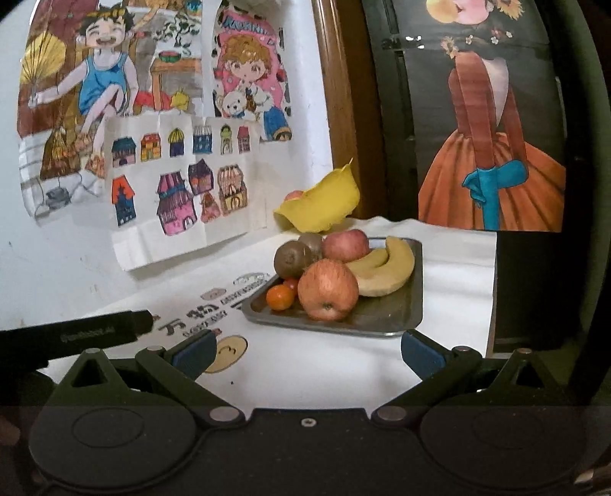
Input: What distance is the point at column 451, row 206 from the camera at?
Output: 88.7 centimetres, roughly.
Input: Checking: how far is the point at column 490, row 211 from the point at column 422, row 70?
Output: Approximately 54.0 centimetres.
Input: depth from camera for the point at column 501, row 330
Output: That's 98.0 centimetres.
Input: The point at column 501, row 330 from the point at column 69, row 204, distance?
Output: Looks like 140.1 centimetres.
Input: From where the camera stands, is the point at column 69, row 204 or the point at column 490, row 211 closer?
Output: Going with the point at column 69, row 204.
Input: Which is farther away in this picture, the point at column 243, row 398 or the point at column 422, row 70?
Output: Farther: the point at column 422, row 70
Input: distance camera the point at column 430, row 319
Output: Looks like 28.6 centimetres.
